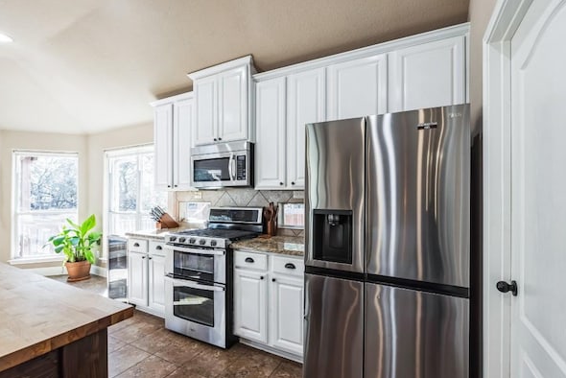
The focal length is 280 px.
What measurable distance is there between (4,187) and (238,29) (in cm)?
477

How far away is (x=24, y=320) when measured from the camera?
3.34 ft

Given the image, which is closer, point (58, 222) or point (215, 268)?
point (215, 268)

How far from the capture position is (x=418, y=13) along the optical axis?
2.04 meters

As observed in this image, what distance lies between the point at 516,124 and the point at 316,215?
3.73 feet

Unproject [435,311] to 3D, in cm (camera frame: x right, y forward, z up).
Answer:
(81, 146, -65)

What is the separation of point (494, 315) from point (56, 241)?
5663 millimetres

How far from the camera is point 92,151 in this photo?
506 centimetres

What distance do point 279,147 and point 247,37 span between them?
1.04 m

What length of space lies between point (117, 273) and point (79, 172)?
240 cm

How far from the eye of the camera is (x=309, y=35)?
2406mm

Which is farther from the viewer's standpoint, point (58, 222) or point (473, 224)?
point (58, 222)

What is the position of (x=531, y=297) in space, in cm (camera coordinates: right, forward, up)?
(91, 99, -40)

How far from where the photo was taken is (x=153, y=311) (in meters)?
3.18

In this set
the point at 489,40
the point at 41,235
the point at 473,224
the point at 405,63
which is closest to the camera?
the point at 489,40

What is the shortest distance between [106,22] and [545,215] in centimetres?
352

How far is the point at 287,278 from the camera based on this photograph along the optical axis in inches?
87.3

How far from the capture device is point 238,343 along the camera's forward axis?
2.57m

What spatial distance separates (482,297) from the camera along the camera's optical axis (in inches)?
53.8

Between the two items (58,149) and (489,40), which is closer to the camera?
(489,40)

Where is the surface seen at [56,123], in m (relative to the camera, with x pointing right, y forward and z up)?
(-3.69, 4.63, 1.07)

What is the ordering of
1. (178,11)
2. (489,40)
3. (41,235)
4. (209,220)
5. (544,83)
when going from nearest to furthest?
(544,83)
(489,40)
(178,11)
(209,220)
(41,235)

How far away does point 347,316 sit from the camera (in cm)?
170
